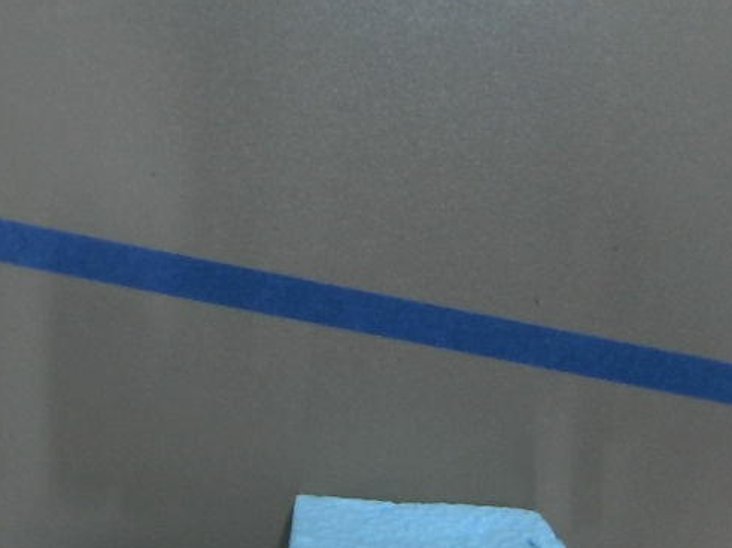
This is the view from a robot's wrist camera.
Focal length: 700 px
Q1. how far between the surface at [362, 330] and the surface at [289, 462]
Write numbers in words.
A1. thirty-six millimetres

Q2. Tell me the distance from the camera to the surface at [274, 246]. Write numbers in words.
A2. one hundred sixty-nine millimetres

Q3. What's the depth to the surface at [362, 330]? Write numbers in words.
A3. one hundred seventy-one millimetres

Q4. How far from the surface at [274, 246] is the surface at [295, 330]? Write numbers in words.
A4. twenty-one millimetres

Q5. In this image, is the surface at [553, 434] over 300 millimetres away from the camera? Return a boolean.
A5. false

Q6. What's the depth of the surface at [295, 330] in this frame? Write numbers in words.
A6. one hundred seventy millimetres

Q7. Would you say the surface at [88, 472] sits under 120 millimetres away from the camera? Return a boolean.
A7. false

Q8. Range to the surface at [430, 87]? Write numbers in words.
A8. one hundred sixty-eight millimetres

